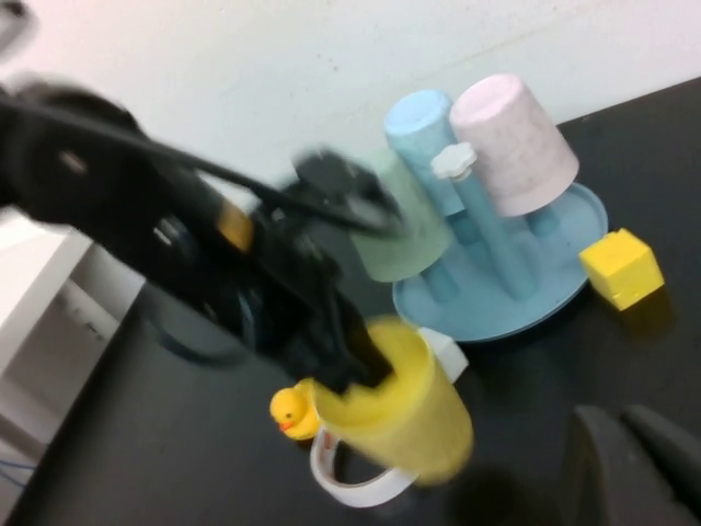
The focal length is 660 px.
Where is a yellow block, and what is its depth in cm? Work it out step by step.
Location: (621, 269)
Endpoints: (603, 238), (641, 298)
Span in the image = sqrt((641 - 603)^2 + (298 - 238)^2) = 71 px
True span: about 4.5 cm
Depth = focal length * true span / span in the image = 660 * 4.5 / 71 = 41.8 cm
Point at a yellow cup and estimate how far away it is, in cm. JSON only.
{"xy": [410, 424], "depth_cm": 34.1}
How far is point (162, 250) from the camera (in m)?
0.278
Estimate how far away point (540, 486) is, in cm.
37.3
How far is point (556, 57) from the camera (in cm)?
59.2
